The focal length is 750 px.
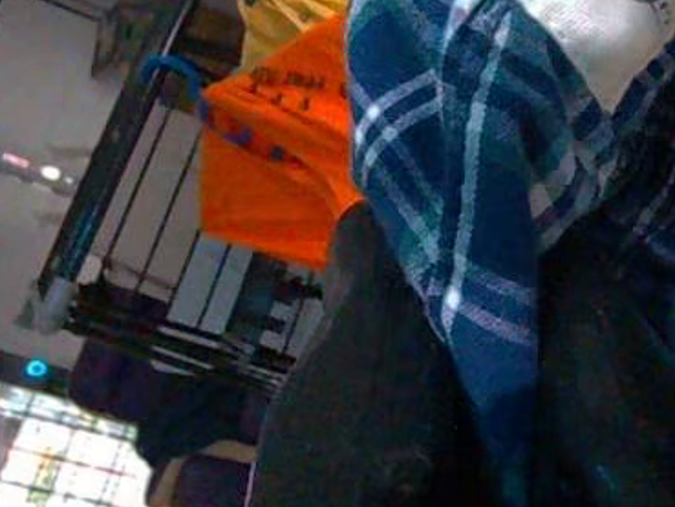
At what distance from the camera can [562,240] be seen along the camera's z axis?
0.07 meters

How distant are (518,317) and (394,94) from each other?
2.6 centimetres

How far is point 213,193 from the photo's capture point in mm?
943

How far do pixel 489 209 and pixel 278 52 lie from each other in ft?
2.63

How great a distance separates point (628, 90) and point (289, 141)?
2.638 feet

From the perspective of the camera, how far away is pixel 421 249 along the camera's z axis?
6.6 cm

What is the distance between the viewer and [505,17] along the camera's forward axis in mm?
66

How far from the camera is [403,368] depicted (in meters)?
0.06

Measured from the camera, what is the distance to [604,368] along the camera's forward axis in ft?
0.19

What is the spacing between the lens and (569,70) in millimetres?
66

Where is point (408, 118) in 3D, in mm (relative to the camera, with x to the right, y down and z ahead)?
(7, -13, 71)

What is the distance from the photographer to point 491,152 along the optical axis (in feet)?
0.21

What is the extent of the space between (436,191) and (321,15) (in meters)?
0.81

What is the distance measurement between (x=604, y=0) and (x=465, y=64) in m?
0.01

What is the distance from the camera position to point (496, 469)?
6.2 centimetres

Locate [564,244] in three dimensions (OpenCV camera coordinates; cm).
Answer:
(2.2, -0.1, 7.1)

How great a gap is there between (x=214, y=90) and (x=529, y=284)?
83.8cm

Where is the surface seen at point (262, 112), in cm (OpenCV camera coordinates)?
(-8.4, -16.1, 84.5)
